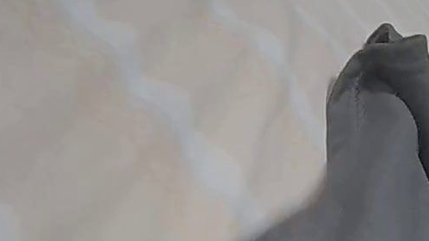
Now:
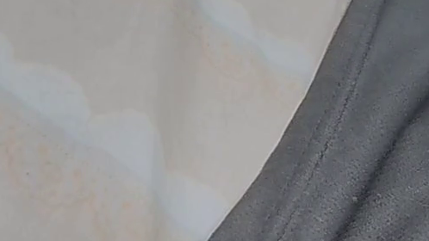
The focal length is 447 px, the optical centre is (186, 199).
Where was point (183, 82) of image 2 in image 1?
out of view
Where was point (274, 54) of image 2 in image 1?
out of view
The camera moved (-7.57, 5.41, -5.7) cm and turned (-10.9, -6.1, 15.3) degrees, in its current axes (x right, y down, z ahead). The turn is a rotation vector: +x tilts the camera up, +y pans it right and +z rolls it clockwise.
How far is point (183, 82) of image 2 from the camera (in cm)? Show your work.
Match in image 1: out of view, so can't triangulate
Depth ≈ 14.3 cm
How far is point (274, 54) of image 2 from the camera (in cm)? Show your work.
Match in image 1: out of view, so can't triangulate
Depth ≈ 16.2 cm
